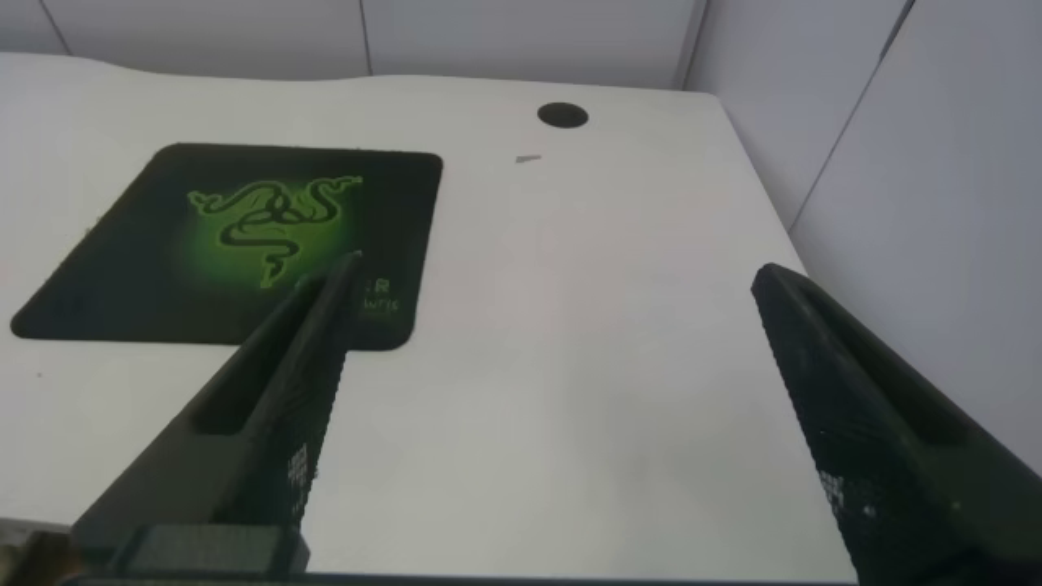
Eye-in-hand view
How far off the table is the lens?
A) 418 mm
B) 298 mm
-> B) 298 mm
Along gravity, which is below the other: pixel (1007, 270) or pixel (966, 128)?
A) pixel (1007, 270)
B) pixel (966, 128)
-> A) pixel (1007, 270)
